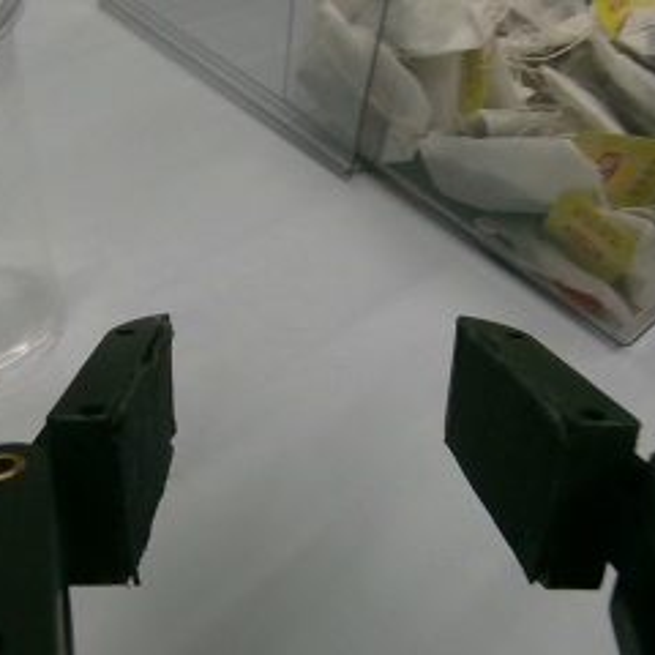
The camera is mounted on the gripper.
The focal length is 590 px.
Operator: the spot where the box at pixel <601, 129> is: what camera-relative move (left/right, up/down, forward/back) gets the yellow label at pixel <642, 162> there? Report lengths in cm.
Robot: left by 0.8, up by 1.1, forward by 0.5
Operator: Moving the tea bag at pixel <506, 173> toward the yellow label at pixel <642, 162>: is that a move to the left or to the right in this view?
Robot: right
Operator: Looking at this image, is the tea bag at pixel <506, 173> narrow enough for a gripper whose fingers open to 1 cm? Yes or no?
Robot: No.
